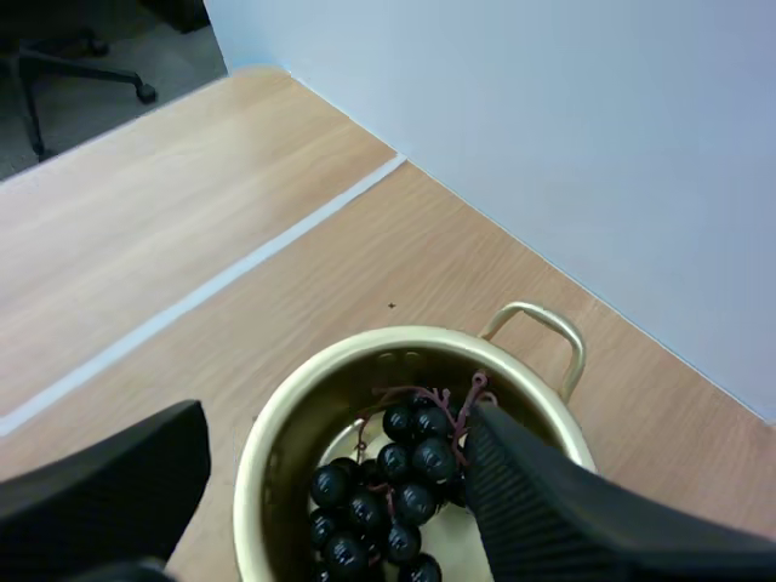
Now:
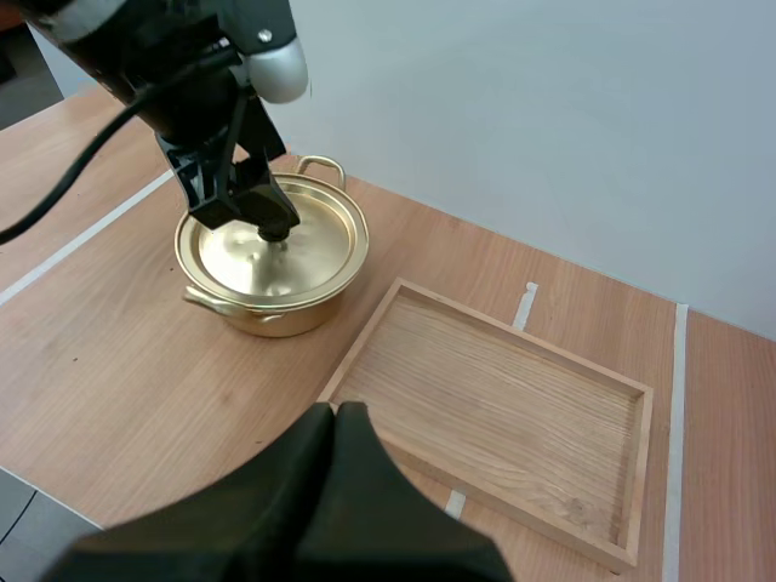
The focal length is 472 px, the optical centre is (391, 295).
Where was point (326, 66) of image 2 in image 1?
[600, 112]
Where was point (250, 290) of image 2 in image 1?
out of view
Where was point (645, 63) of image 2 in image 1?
out of view
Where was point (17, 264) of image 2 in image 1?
[67, 352]
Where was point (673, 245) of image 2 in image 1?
out of view
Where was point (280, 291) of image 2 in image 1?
out of view
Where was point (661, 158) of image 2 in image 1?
out of view
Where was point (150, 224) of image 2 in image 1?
[250, 319]
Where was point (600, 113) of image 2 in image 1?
out of view
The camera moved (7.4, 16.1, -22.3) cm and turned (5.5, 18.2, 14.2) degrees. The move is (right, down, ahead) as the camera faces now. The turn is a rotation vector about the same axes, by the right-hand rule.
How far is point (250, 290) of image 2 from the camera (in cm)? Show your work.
In image 1: out of view, so can't triangulate
Estimated depth ≈ 38.0 cm
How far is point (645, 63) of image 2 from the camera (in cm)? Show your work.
In image 1: out of view, so can't triangulate
Estimated depth ≈ 38.0 cm
